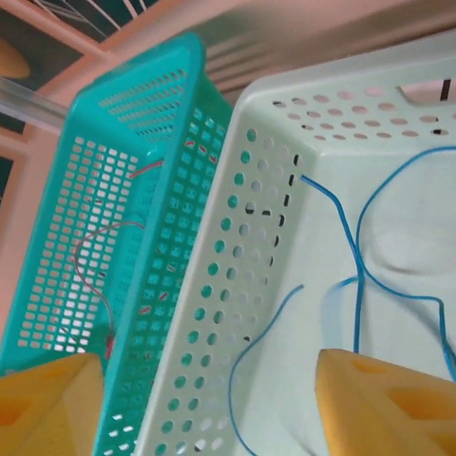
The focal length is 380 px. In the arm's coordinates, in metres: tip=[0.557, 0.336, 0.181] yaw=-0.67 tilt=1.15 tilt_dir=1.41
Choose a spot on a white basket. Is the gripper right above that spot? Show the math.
White basket: at (433, 227)
Spot straight below the gripper: (439, 390)
Gap right in the picture ~ 0.021 m
Gap up in the picture ~ 0.082 m
Picture right, in the arm's axes = (cos(yaw), sin(yaw)) = (cos(-0.67), sin(-0.67)) = (0.784, -0.621)
Picture up, in the arm's axes = (-sin(yaw), cos(yaw)) = (0.621, 0.784)
Move = gap right * picture right + gap up * picture up = 0.021 * (0.784, -0.621) + 0.082 * (0.621, 0.784) = (0.067, 0.051) m
Target = tip + move = (0.557, 0.336) + (0.067, 0.051) = (0.624, 0.387) m
Distance to move = sqrt(0.067**2 + 0.051**2) = 0.084 m
Lined up (within 0.02 m)? 0.084 >= 0.02, so no
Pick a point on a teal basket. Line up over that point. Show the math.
Teal basket: at (155, 111)
Spot straight below the gripper: (439, 390)
Gap right in the picture ~ -0.167 m
Gap up in the picture ~ 0.263 m
Picture right, in the arm's axes = (cos(yaw), sin(yaw)) = (cos(-0.67), sin(-0.67)) = (0.784, -0.621)
Picture up, in the arm's axes = (-sin(yaw), cos(yaw)) = (0.621, 0.784)
Move = gap right * picture right + gap up * picture up = -0.167 * (0.784, -0.621) + 0.263 * (0.621, 0.784) = (0.032, 0.310) m
Target = tip + move = (0.557, 0.336) + (0.032, 0.310) = (0.589, 0.646) m
Distance to move = sqrt(0.032**2 + 0.310**2) = 0.312 m
Already lined up (within 0.02 m)? 0.312 >= 0.02, so no
